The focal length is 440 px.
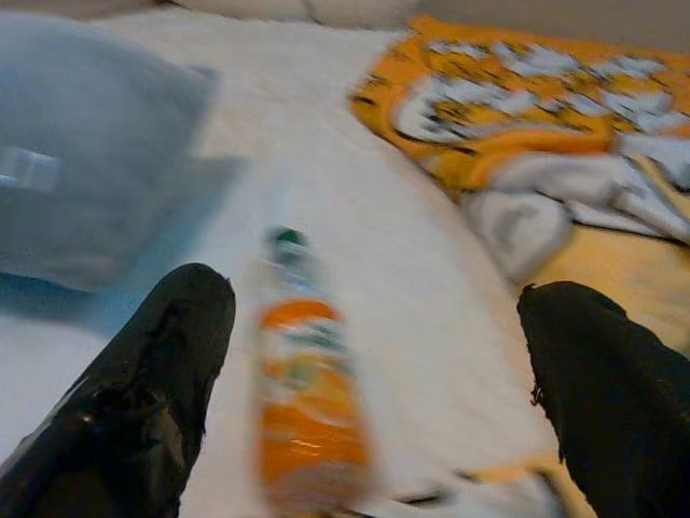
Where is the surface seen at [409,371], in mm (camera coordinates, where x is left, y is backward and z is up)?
(-42, -291, -78)

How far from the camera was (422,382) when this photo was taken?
11.25 inches

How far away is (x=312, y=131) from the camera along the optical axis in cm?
59.9

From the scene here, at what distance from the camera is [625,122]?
627 millimetres

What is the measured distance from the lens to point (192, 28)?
1016 millimetres

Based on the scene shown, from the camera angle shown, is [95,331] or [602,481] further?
[95,331]

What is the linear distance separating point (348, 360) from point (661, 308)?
205 millimetres

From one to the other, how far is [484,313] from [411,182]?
0.205 m

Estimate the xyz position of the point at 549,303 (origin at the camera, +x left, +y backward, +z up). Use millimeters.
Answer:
(-43, -93, -11)

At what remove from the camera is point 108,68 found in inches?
12.57

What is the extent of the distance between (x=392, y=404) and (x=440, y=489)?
5.7cm

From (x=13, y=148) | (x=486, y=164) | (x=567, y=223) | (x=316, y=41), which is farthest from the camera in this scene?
(x=316, y=41)

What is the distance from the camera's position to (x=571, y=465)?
0.266 feet

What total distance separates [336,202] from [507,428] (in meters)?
0.272

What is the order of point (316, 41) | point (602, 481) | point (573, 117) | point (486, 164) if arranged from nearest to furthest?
1. point (602, 481)
2. point (486, 164)
3. point (573, 117)
4. point (316, 41)

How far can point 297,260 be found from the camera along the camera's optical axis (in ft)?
1.190

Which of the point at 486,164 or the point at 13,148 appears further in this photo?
the point at 486,164

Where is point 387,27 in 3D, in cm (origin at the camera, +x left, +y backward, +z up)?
(-10.3, -105.8, 55.1)

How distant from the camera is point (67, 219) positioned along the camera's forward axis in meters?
0.264

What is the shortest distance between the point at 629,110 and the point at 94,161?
0.720 meters

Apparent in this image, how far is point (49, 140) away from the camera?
0.270 m

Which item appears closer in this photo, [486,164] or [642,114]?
[486,164]

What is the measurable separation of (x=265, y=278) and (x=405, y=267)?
0.119 metres
